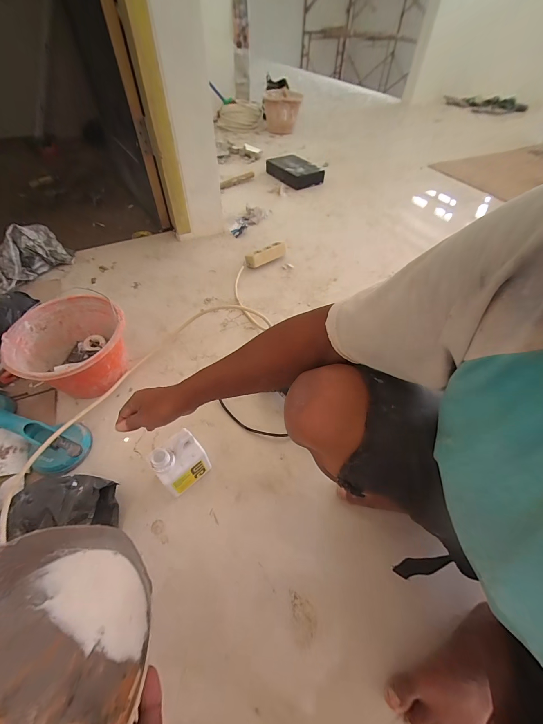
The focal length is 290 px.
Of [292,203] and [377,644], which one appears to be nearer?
[377,644]

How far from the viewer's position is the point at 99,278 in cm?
110.4

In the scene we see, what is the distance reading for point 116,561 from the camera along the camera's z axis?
0.997 ft

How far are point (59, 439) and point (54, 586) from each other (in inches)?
16.25

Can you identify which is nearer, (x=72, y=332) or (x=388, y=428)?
(x=388, y=428)

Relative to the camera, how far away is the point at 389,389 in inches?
12.50

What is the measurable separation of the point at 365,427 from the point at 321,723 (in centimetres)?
46.3

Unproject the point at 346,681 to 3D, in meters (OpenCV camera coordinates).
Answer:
(0.113, 0.482, 0.441)

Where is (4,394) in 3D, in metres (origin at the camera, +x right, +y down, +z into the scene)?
(-0.675, 0.082, 0.735)

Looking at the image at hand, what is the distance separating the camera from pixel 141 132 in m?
1.119

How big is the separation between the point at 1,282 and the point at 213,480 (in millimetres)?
1008

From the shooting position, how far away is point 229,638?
46.4 centimetres

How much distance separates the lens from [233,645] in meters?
0.460

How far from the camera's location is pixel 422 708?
0.415 meters

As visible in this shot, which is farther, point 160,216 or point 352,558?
point 160,216

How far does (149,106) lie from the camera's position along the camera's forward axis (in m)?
0.962

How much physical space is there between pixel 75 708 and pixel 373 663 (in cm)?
43.1

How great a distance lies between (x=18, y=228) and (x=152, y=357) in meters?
0.704

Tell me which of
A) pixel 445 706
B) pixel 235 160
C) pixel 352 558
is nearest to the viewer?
pixel 445 706

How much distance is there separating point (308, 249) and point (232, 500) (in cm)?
104.9

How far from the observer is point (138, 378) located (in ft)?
2.525

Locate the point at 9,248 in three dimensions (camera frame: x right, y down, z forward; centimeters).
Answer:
(-89.8, -39.0, 99.8)

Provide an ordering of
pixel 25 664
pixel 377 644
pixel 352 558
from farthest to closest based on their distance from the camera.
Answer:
pixel 352 558 → pixel 377 644 → pixel 25 664
